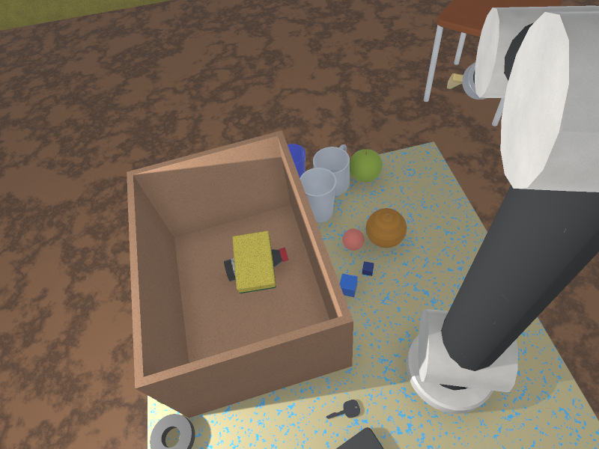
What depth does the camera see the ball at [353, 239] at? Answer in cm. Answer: 83.4 cm.
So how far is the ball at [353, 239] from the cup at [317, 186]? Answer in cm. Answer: 15.1 cm.
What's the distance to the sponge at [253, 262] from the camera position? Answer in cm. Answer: 79.0 cm.
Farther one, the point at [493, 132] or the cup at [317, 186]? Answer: The point at [493, 132].
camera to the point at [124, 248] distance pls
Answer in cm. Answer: 187.8 cm.
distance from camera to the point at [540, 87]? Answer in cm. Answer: 24.7 cm.
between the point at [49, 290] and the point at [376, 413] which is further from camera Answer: The point at [49, 290].
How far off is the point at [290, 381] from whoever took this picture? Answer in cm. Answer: 70.2 cm.
